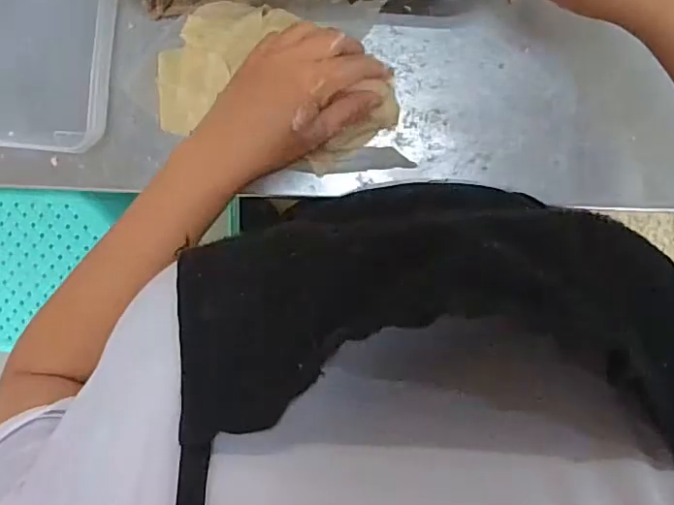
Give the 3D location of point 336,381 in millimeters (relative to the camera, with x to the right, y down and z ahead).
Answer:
(1, 48, 220)

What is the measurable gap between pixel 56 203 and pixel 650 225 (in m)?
1.292

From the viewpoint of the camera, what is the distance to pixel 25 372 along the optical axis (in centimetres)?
34.2

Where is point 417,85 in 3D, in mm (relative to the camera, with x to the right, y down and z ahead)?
(69, -137, 482)

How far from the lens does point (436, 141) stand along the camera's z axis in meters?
0.487

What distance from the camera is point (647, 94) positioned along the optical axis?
0.477 m

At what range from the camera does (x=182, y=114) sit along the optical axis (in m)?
0.490

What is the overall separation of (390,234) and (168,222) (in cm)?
15.2

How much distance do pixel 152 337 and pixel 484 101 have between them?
1.142 feet

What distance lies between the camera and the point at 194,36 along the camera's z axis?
0.481m

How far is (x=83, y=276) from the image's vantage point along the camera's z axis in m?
0.367

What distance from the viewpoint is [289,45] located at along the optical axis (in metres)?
0.387

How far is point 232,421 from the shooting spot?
209 millimetres

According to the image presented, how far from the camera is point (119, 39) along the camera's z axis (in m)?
0.493

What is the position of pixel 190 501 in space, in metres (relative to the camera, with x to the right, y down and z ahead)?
(-0.047, 0.086, 0.187)
